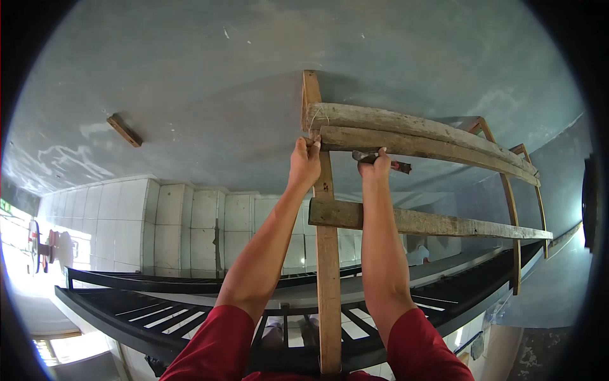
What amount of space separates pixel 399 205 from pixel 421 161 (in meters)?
1.452

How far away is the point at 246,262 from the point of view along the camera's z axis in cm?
31.5

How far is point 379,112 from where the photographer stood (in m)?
0.504

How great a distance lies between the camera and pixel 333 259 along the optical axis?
0.424m

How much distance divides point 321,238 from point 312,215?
0.204 feet

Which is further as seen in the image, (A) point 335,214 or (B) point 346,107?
(B) point 346,107

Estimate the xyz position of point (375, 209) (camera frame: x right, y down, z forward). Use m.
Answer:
(0.158, 0.014, 0.385)

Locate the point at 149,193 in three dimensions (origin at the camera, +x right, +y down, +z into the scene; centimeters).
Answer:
(-133.8, -7.9, 136.8)

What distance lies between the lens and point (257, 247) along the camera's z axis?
0.330 meters

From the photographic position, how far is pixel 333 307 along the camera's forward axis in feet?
1.272

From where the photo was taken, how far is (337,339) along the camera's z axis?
0.364 m

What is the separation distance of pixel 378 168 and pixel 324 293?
0.308 meters

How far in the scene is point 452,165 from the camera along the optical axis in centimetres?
145.0

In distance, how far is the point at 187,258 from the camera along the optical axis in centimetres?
154.3

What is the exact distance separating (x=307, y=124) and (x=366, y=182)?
0.221m

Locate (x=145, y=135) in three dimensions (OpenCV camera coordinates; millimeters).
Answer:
(-881, -385, 816)

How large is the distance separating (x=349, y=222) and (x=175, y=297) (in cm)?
104.8

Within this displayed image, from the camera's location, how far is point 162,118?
2.478ft

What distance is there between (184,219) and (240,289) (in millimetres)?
1606
